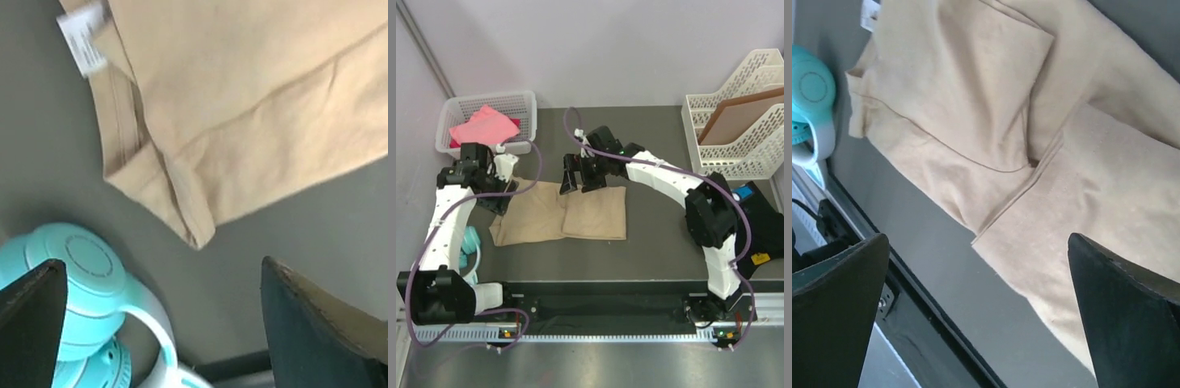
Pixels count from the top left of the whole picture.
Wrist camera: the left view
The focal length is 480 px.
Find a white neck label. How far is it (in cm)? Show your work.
Location: (85, 36)
Endpoints: (78, 9), (105, 67)
Size in pixels = sqrt((105 - 78)^2 + (67 - 9)^2) = 64 px
Actual size: about 3.1 cm
Depth = focal length * actual size / size in pixels = 480 * 3.1 / 64 = 23.2 cm
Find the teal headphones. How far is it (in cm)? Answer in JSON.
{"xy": [85, 318], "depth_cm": 26.7}
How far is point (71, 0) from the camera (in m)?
0.243
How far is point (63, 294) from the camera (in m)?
0.148
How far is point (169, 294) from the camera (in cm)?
33.6
